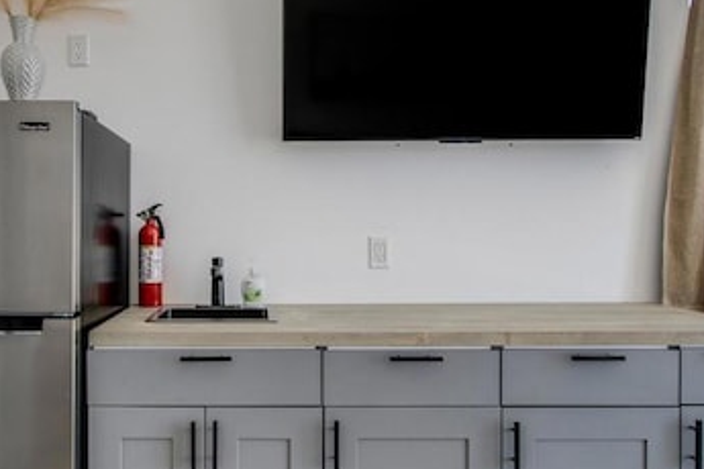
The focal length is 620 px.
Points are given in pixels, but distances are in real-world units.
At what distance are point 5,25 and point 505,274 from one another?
211 cm

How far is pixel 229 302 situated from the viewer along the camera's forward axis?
227cm

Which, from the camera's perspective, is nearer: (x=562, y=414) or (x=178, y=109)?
(x=562, y=414)

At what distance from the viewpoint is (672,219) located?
246 cm

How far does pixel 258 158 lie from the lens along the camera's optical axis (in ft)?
7.58

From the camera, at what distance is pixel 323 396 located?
1.71m

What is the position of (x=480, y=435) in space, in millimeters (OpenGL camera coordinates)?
(337, -549, -1770)

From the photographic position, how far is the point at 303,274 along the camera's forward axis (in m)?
2.32

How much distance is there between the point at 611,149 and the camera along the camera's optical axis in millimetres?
2516

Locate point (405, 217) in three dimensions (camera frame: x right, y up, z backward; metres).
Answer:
(0.18, 0.07, -2.39)

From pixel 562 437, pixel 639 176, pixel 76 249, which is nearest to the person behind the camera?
pixel 76 249

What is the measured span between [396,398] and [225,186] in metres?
1.03

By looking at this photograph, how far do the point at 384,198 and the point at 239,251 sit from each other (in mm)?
580

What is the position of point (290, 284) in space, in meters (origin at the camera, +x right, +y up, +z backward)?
(-0.24, -0.19, -2.32)

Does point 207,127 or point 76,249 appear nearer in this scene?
point 76,249

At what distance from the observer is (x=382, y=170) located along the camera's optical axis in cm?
237

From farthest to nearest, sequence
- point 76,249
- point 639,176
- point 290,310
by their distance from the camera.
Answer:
point 639,176 > point 290,310 > point 76,249

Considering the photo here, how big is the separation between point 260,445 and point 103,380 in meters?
0.47

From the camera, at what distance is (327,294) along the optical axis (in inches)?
92.2

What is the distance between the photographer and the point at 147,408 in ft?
5.35

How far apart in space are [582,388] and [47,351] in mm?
1439

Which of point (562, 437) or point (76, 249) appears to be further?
point (562, 437)

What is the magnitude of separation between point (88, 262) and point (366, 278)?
1.06m
